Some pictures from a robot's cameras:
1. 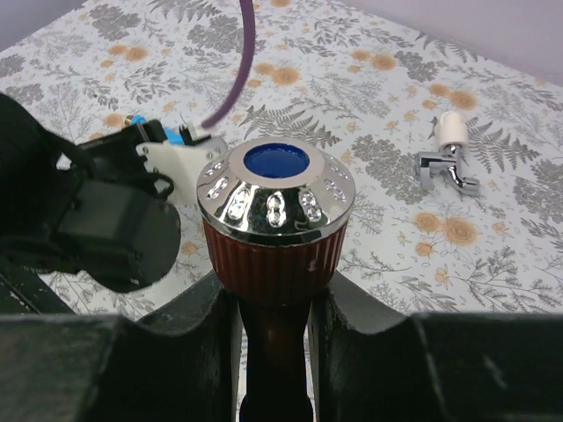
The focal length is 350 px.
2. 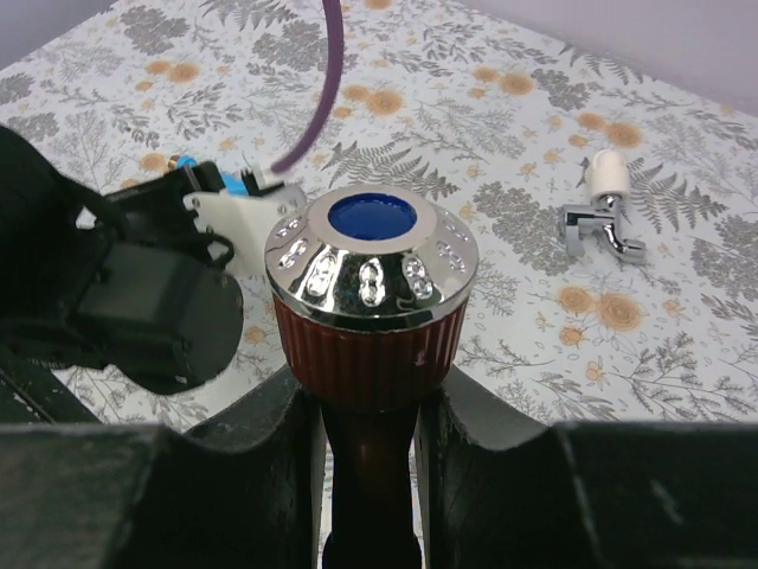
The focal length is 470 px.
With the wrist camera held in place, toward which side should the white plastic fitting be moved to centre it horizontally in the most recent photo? Left.
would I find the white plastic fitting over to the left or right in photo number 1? Right.
